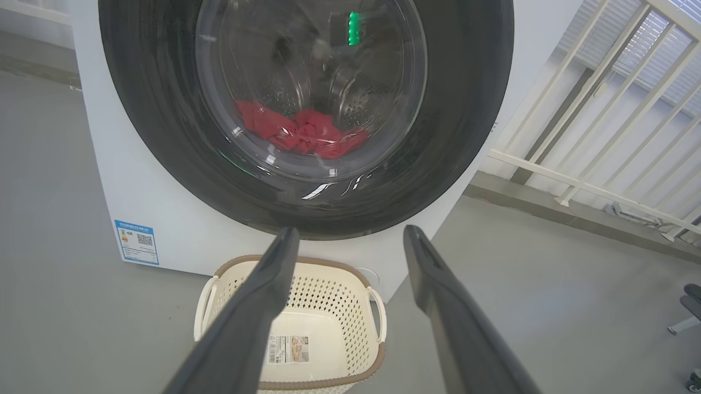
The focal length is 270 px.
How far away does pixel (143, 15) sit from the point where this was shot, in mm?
306mm.
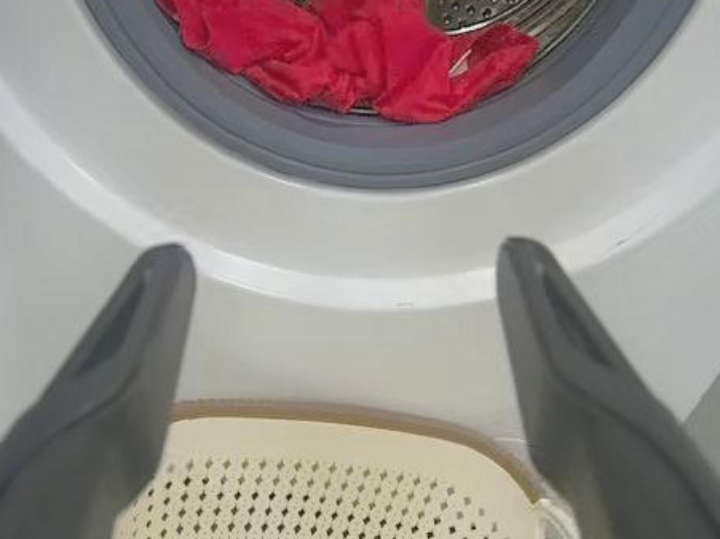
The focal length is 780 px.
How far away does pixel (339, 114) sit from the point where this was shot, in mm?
486mm.
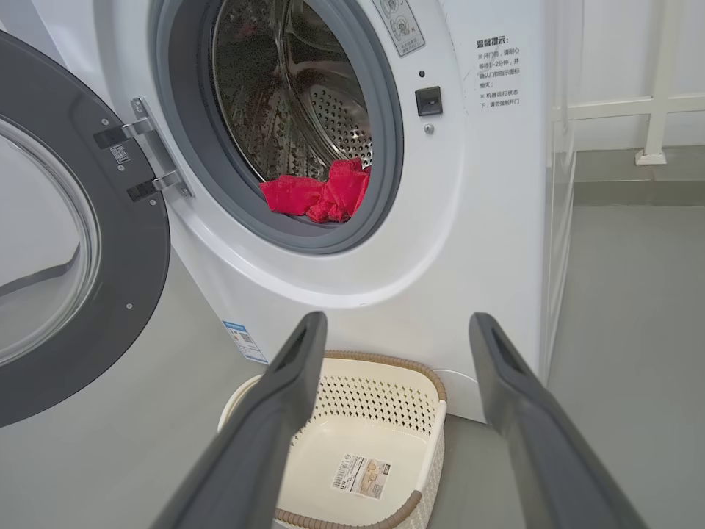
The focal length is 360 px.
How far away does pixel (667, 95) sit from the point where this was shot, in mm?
918mm.
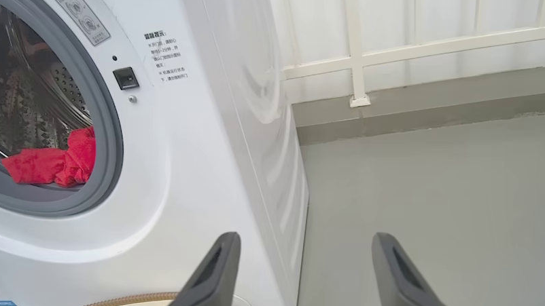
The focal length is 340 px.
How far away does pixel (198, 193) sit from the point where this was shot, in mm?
440mm.
